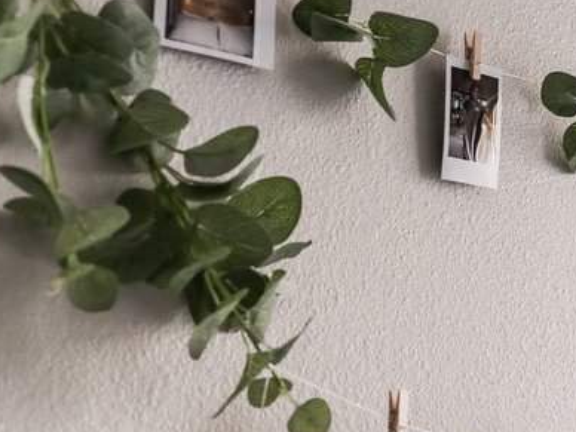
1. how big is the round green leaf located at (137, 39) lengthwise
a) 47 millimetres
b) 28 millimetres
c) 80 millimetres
a)
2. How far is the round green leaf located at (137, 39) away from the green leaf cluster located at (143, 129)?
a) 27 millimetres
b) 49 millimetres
b)
